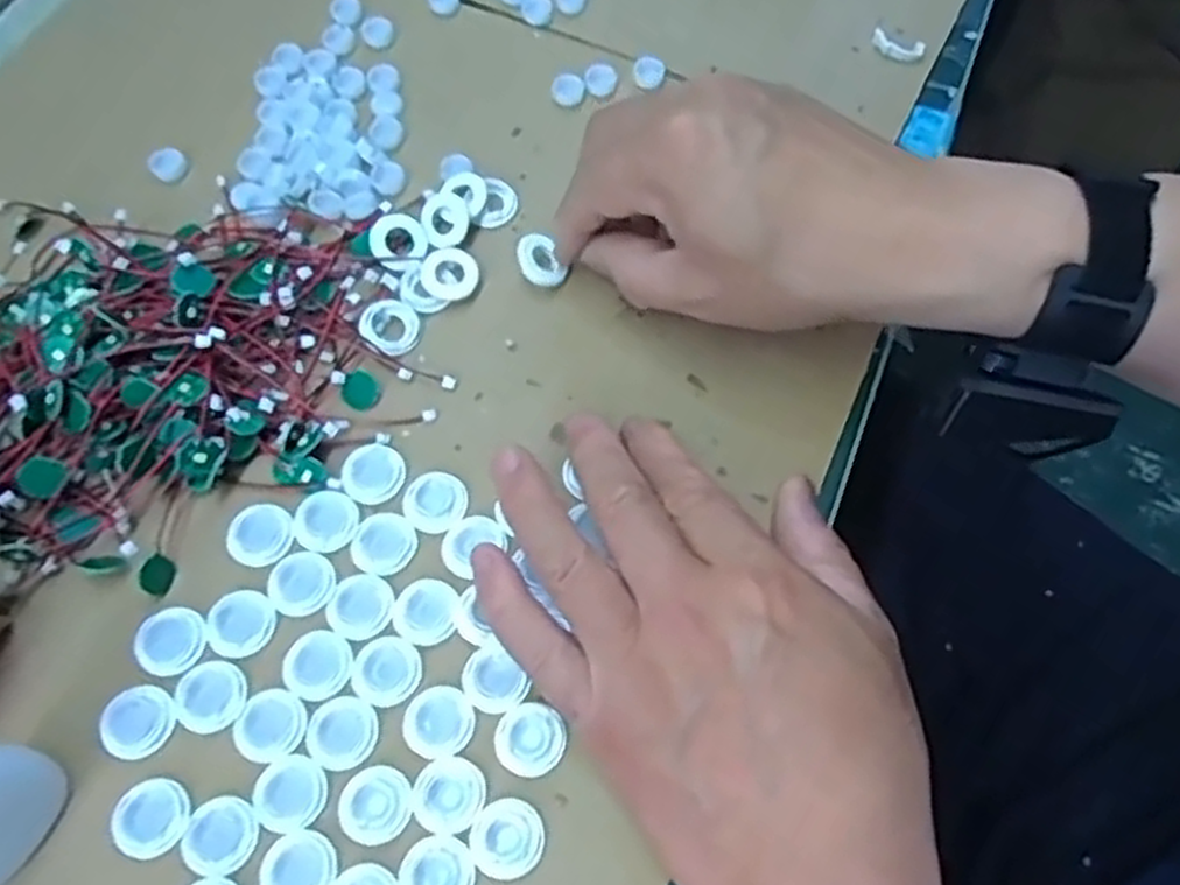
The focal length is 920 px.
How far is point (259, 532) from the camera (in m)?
0.326
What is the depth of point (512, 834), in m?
0.288
